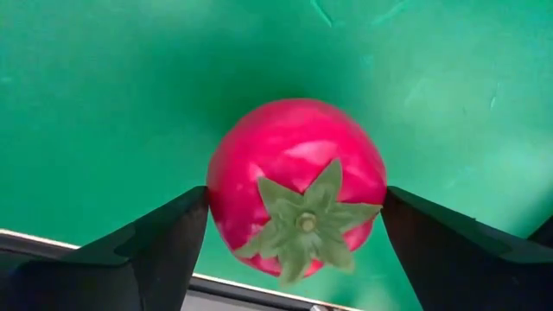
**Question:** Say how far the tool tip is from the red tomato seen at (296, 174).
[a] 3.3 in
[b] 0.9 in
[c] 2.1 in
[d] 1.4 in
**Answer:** b

